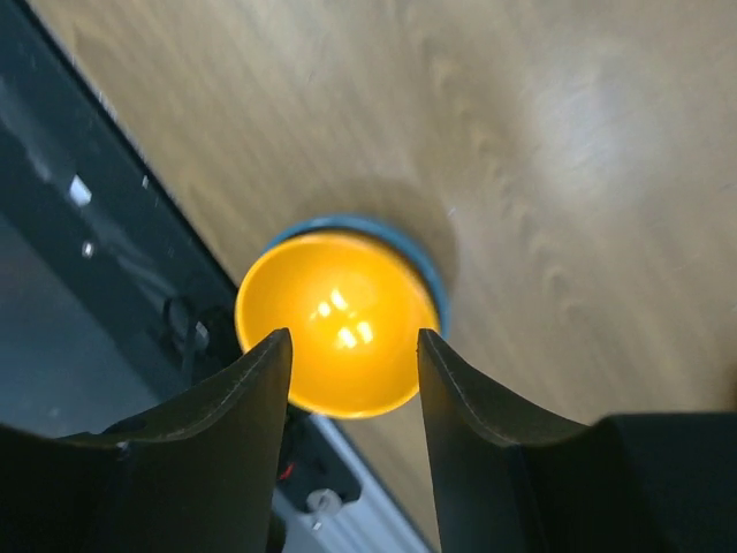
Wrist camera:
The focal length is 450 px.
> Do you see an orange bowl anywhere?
yes
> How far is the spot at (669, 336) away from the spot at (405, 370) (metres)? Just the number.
0.161
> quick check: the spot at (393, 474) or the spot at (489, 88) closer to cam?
spot at (489, 88)
